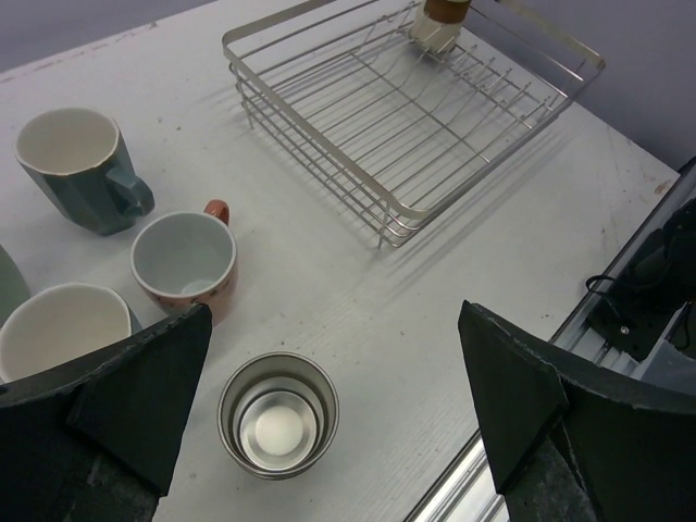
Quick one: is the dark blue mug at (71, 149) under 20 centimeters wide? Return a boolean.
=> True
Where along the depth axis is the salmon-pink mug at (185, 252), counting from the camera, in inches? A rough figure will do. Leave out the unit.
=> 15
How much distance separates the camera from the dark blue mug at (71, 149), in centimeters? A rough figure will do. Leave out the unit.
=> 38
